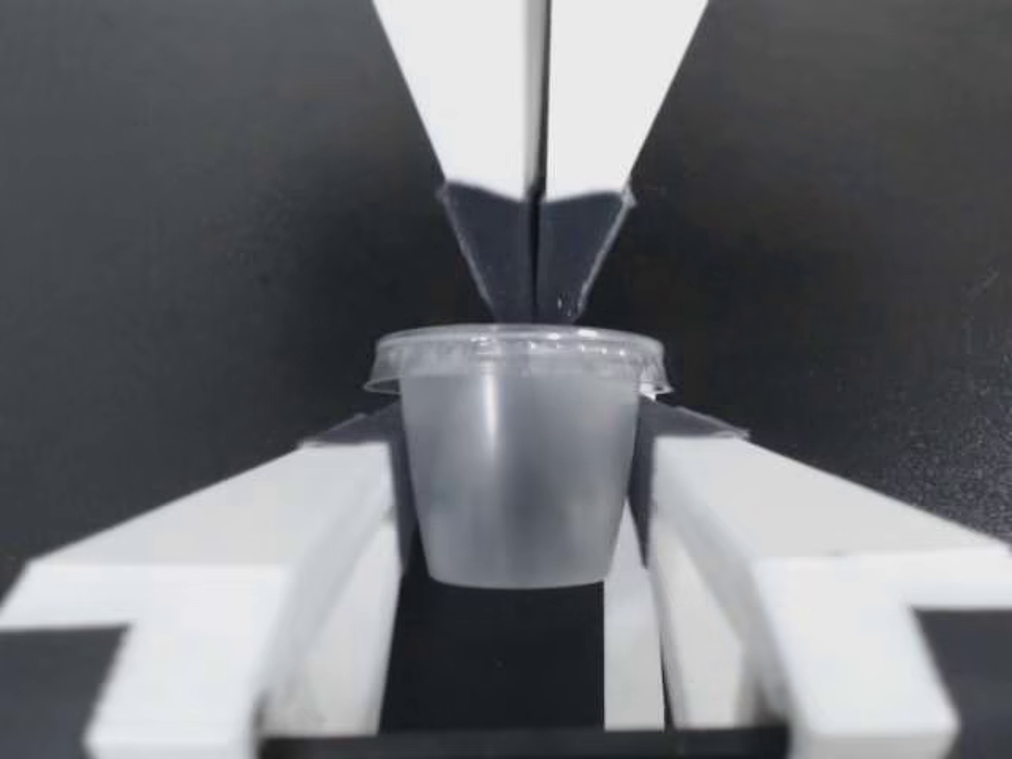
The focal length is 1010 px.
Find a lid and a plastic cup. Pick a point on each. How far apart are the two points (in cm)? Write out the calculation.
Lid: at (459, 348), depth ≈ 10.7 cm
Plastic cup: at (517, 410), depth ≈ 10.7 cm
Gap across the image ≈ 0.9 cm
Depth gap = 10.7 - 10.7 = 0.0 cm
Total distance = sqrt(gap across the image^2 + depth gap^2) = sqrt(0.9^2 + 0.0^2) = 0.9 cm
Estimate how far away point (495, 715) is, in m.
0.145
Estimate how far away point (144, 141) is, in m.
0.184
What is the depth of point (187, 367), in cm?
16.7
